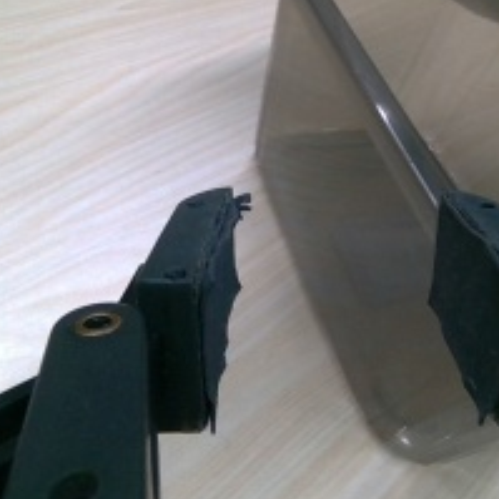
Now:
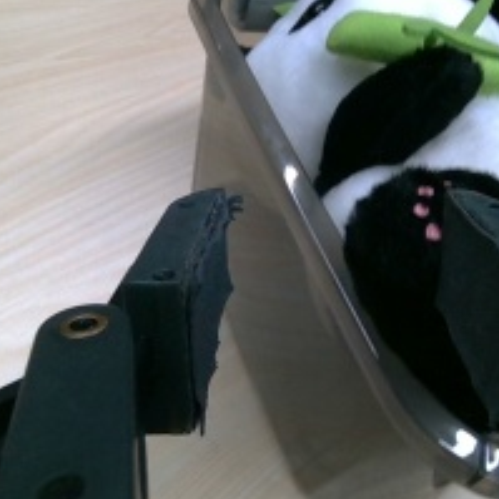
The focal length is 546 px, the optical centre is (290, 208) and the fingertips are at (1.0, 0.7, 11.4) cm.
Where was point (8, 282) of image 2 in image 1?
[83, 225]
